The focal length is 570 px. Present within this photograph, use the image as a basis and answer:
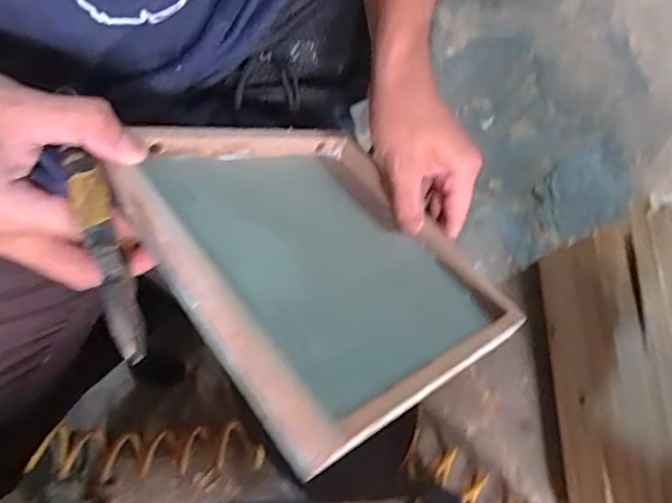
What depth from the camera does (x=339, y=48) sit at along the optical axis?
0.431m

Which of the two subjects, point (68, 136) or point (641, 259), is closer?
point (68, 136)

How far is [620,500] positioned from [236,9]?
2.155ft

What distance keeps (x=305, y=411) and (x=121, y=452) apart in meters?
0.648

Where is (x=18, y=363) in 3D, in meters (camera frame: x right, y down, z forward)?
(-0.256, 0.090, 0.459)

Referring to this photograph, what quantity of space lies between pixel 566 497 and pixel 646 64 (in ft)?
2.275

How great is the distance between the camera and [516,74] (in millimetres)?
934

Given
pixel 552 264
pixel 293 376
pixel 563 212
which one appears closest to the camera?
pixel 293 376

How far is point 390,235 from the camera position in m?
0.390

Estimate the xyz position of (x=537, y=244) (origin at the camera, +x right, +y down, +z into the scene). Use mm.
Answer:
(311, -10, 876)

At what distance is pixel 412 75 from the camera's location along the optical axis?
0.368 meters

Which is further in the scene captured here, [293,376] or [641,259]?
[641,259]

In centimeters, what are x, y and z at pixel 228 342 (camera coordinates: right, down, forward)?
(-4.5, 3.8, 23.7)

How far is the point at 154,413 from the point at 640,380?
0.610m

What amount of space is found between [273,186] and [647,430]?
0.489 meters

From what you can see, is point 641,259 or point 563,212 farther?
point 563,212

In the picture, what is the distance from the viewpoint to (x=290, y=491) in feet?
2.536

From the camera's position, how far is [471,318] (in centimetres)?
36.7

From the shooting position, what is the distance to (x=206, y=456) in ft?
2.592

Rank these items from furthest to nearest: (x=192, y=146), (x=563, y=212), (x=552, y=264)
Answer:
(x=563, y=212)
(x=552, y=264)
(x=192, y=146)

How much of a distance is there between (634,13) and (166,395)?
37.45 inches

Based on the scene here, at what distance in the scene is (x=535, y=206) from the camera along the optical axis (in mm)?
888

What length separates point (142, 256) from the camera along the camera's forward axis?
26.0 centimetres
